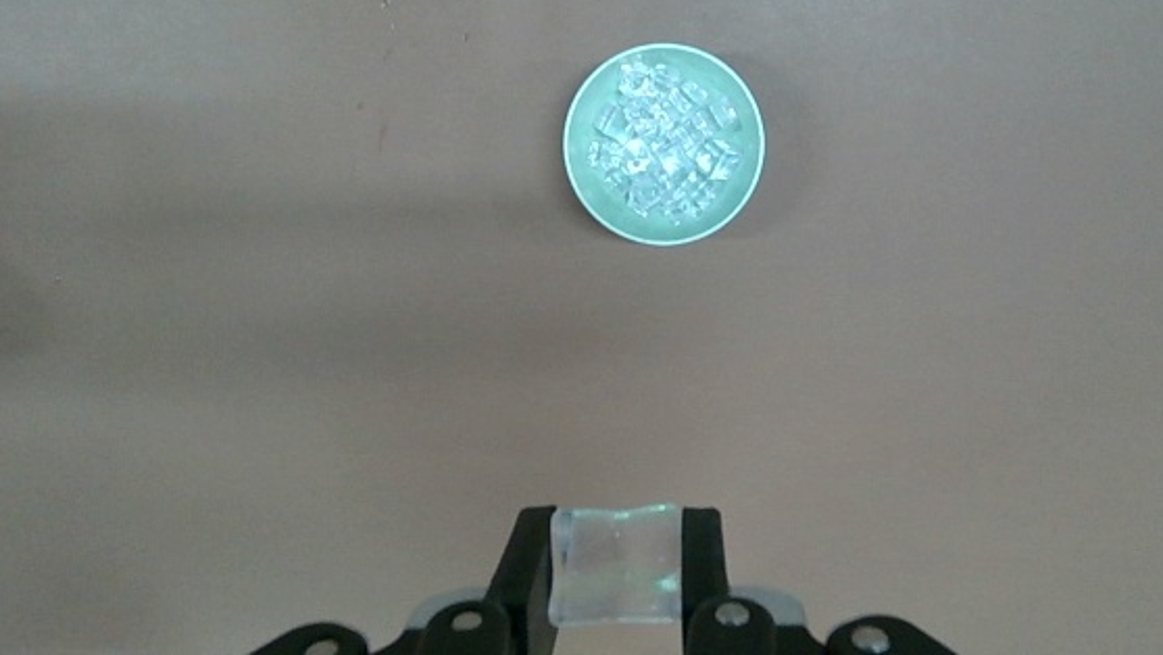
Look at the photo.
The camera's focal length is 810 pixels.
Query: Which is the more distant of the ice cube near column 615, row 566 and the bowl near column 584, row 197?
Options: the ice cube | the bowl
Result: the bowl
